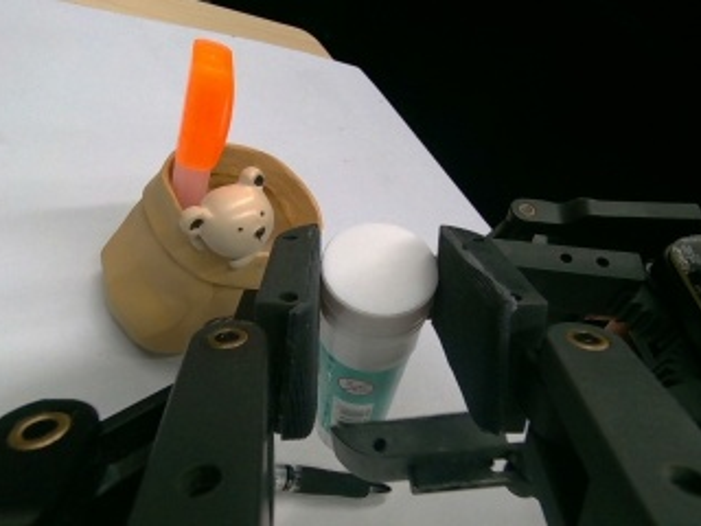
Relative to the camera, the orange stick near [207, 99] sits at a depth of 159 mm.
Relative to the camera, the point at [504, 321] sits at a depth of 72 mm.
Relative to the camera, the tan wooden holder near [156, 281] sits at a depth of 196 mm.
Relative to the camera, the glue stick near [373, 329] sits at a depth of 97 mm.
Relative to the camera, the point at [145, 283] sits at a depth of 198 mm.
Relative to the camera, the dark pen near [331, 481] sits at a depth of 225 mm.
